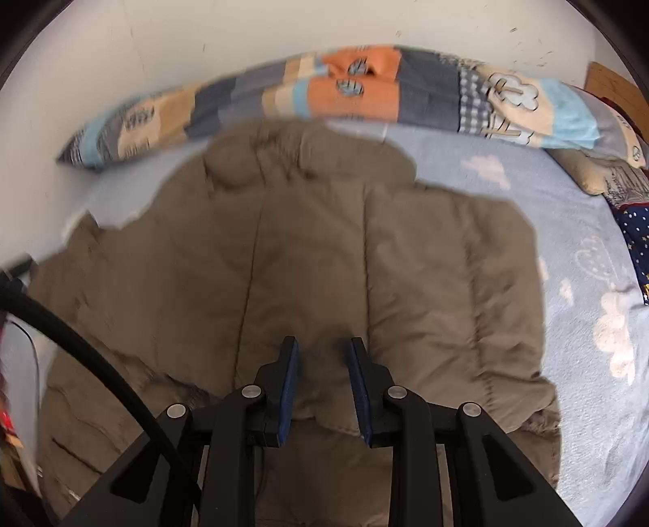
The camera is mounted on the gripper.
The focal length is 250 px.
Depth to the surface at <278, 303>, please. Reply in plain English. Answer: The z-distance from the camera to the surface at <278, 303> is 145 mm.
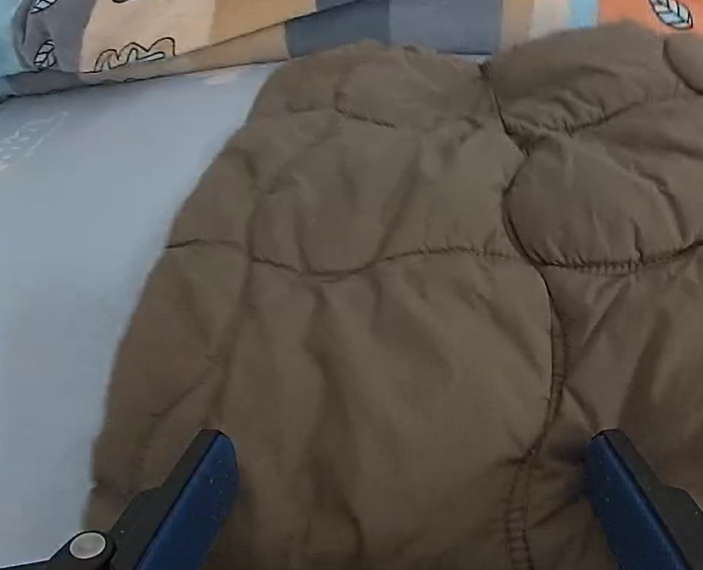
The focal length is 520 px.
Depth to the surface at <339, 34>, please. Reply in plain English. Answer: The z-distance from the camera to the surface at <339, 34> is 498 mm.
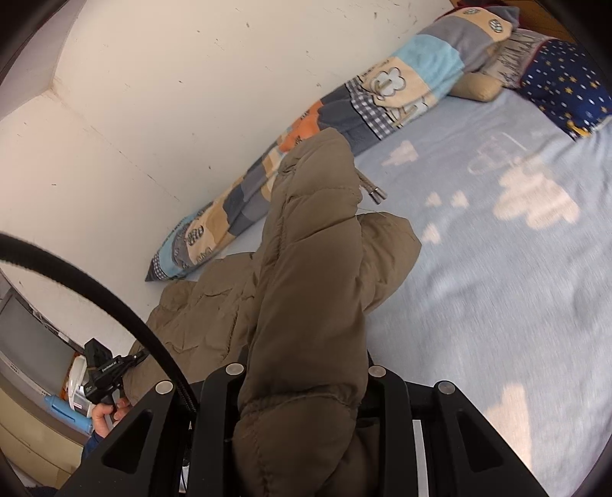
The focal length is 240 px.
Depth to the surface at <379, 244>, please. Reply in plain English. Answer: The z-distance from the camera to the surface at <379, 244> is 154 mm.
